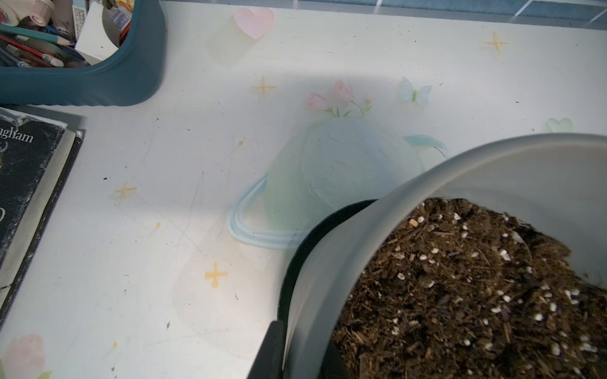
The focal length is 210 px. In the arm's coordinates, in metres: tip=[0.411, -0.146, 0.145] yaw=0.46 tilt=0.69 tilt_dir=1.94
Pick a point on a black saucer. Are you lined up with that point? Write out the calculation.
Black saucer: pixel (294, 261)
Going straight down, the gripper lands at: (288, 283)
Error right in the image ≈ 0.006 m
Error up in the image ≈ 0.019 m
Image right, in the arm's axes = (cos(yaw), sin(yaw)) = (cos(0.46), sin(0.46)) = (0.896, 0.444)
Image up, in the arm's axes = (-sin(yaw), cos(yaw)) = (-0.444, 0.896)
Move = error right · image right + error up · image up = 0.006 · (0.896, 0.444) + 0.019 · (-0.444, 0.896) = (-0.003, 0.020) m
New position = tip + move = (0.411, -0.146) + (-0.003, 0.020) = (0.408, -0.126) m
Length of the move = √((-0.003)² + 0.020²) = 0.02022 m
Lined up (within 0.02 m)? 0.02022 ≥ 0.02, so no
